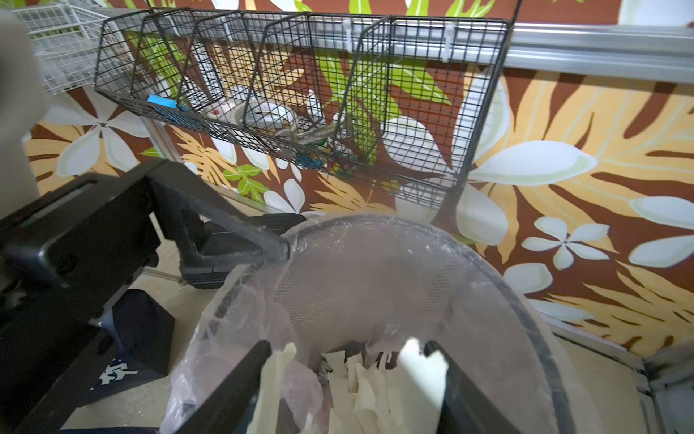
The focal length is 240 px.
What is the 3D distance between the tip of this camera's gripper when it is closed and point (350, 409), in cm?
29.0

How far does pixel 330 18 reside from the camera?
288 mm

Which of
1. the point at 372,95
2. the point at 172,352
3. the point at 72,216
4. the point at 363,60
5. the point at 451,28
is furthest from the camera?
the point at 172,352

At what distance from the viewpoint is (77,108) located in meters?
0.576

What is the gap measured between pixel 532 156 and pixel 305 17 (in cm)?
32.5

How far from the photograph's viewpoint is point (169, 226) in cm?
14.1

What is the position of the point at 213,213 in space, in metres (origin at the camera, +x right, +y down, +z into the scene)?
(-0.070, -0.002, 0.130)

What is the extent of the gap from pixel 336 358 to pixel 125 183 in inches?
13.55

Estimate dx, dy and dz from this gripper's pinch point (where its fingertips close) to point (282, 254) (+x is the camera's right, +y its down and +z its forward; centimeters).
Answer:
(-3.7, -3.0, 4.7)

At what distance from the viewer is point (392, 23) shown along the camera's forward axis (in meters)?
0.259

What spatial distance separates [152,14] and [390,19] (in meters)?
0.422

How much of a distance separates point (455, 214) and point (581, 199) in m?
0.156

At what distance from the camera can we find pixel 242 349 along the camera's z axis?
174 millimetres

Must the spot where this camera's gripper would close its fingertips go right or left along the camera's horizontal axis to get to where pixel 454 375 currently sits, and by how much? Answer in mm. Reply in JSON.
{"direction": "right", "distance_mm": 32}

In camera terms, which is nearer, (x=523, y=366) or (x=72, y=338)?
(x=72, y=338)

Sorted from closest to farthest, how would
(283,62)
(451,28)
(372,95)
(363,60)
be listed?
1. (451,28)
2. (363,60)
3. (372,95)
4. (283,62)

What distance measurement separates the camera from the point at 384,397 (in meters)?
0.334

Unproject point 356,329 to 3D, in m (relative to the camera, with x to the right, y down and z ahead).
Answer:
(0.015, 0.152, 0.351)

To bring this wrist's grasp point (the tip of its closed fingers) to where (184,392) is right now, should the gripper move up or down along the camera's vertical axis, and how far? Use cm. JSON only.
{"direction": "down", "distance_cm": 4.7}

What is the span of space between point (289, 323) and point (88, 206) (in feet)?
0.600

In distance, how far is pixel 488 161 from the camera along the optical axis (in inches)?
13.19

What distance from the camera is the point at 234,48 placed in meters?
0.420

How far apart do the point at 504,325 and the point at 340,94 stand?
1.132 ft

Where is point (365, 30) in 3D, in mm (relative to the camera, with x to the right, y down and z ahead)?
(22, -192, 269)

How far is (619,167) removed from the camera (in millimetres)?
271

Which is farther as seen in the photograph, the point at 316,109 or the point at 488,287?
the point at 316,109

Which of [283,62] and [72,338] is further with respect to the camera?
[283,62]
